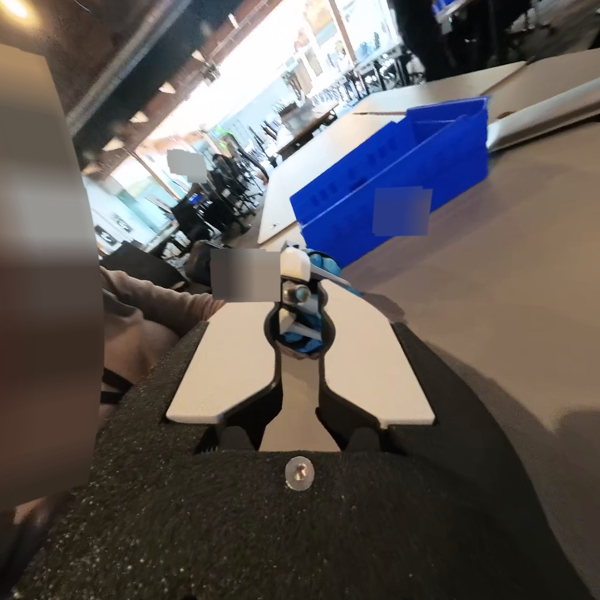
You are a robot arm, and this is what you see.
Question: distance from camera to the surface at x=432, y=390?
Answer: 0.069 meters

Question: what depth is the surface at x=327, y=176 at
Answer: 0.519 meters

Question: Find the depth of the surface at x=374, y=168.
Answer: 0.518 meters

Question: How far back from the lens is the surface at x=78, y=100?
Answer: 3.726 meters

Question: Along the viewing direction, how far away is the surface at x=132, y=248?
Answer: 1.795 meters

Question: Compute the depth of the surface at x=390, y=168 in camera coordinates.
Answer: 0.334 meters

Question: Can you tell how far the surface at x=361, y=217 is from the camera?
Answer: 0.372 meters

